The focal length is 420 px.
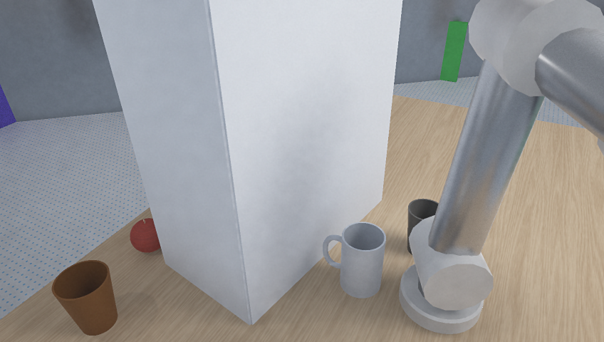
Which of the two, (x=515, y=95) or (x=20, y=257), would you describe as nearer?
(x=515, y=95)

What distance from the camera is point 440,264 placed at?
61.8 centimetres

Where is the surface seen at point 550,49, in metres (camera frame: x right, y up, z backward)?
(0.253, 0.124, -0.428)

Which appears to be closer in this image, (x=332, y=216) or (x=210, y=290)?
(x=210, y=290)

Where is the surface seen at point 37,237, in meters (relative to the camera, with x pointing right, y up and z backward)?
(-1.320, -0.332, -2.100)

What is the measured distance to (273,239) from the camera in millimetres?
665

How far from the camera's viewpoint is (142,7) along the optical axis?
1.611 feet

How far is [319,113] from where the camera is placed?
0.65 meters

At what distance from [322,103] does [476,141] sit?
230 mm

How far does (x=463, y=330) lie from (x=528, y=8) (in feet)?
1.61

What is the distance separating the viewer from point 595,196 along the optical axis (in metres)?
0.97

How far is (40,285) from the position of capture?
6.033 ft

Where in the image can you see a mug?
(359, 262)

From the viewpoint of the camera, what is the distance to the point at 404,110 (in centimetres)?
137.5

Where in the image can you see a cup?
[92, 306]

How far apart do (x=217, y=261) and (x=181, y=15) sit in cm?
38.0

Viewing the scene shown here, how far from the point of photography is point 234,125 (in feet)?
1.67

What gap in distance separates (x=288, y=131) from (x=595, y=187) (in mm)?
831

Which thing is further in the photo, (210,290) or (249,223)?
(210,290)
